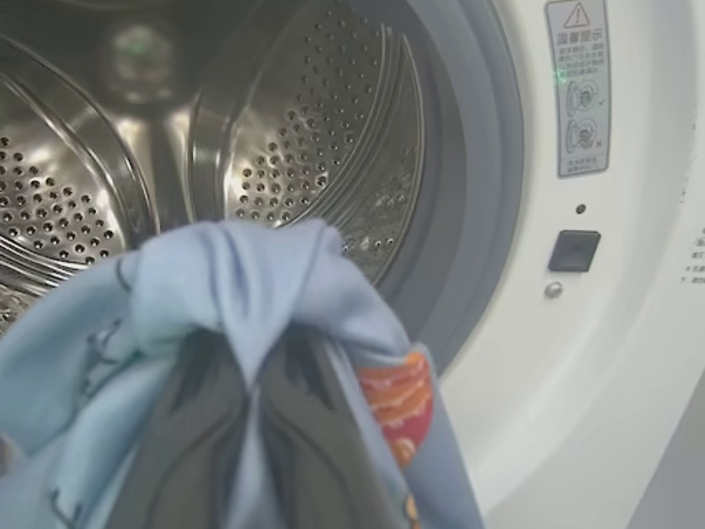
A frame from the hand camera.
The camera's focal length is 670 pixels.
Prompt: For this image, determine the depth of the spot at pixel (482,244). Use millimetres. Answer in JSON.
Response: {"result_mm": 322}

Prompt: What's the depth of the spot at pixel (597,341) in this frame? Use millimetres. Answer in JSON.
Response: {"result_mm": 370}

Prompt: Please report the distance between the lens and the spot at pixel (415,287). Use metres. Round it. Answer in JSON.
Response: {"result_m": 0.35}

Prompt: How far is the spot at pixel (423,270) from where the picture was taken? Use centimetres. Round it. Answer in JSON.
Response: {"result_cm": 35}

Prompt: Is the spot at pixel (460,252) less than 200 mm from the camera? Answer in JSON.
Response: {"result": false}

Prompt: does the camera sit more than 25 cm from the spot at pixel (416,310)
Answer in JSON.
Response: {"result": true}

